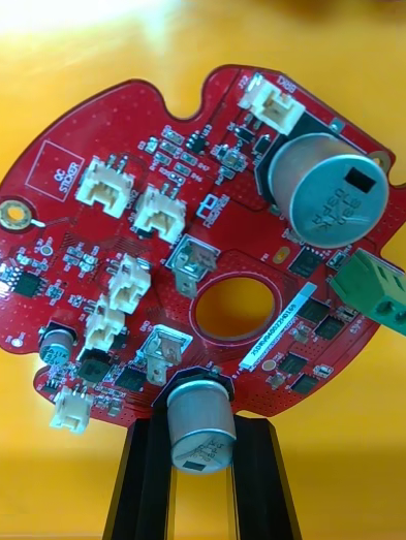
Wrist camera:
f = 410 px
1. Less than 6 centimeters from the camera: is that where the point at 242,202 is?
No.
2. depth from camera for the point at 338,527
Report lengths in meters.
Looks like 0.15 meters.
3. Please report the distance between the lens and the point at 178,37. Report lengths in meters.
It's roughly 0.09 meters from the lens.
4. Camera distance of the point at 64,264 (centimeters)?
That's 9 centimeters.
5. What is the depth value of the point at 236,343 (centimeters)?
Close to 10 centimeters.
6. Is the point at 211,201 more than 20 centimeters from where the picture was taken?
No.
